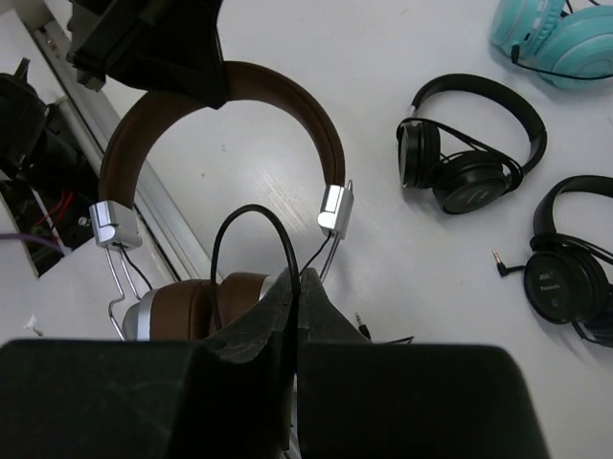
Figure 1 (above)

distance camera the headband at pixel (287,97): about 228 millimetres
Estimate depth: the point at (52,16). about 555 millimetres
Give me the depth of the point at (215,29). about 194 millimetres
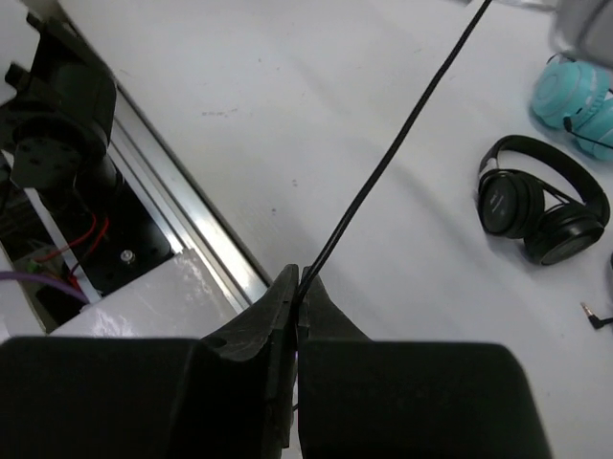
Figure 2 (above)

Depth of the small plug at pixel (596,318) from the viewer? about 374 millimetres
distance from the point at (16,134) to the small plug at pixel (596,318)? about 510 millimetres
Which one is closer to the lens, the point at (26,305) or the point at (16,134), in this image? the point at (16,134)
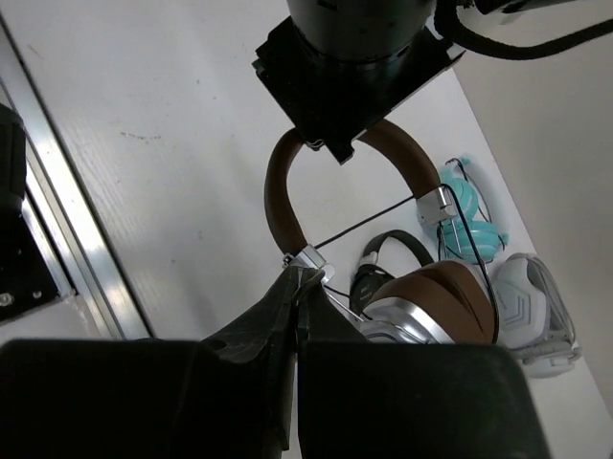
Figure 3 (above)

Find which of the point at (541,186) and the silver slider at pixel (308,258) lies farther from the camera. the point at (541,186)
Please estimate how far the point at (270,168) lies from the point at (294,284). about 158 millimetres
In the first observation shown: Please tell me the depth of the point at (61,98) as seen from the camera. about 484 millimetres
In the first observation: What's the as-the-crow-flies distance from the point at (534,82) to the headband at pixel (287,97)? about 359 millimetres
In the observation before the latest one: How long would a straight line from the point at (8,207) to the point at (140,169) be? about 116 millimetres
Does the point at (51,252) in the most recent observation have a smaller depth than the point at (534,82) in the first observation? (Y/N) Y
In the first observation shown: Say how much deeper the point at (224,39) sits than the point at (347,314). about 120 millimetres
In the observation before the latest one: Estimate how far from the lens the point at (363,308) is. about 345 millimetres
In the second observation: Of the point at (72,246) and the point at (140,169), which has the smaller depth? the point at (72,246)
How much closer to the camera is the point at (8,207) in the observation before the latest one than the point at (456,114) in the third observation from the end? 102 millimetres
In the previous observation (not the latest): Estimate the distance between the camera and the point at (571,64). about 465 millimetres
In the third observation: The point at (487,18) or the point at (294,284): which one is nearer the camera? the point at (294,284)
